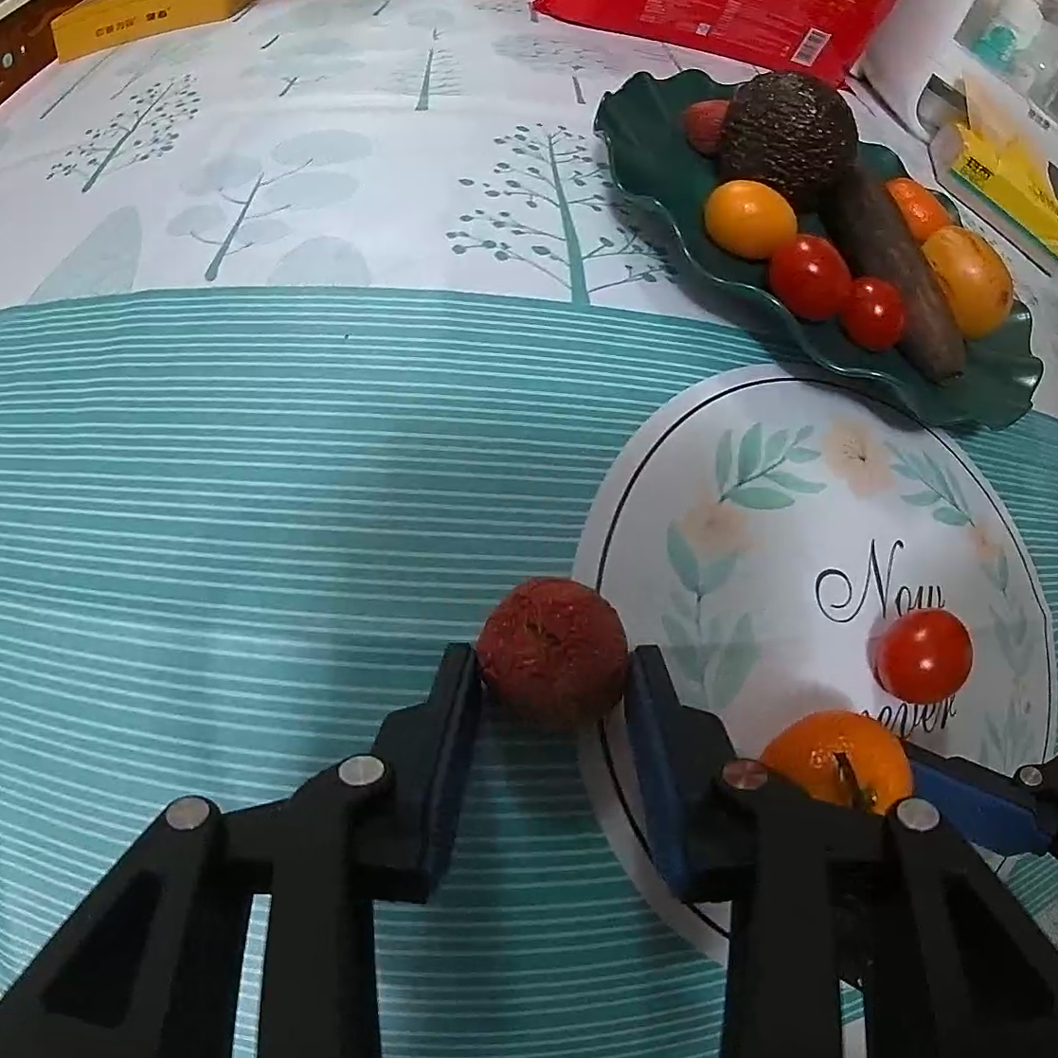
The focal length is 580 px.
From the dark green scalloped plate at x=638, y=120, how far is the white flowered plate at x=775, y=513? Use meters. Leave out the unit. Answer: 0.185
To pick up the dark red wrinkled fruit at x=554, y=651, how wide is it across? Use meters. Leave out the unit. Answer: 0.031
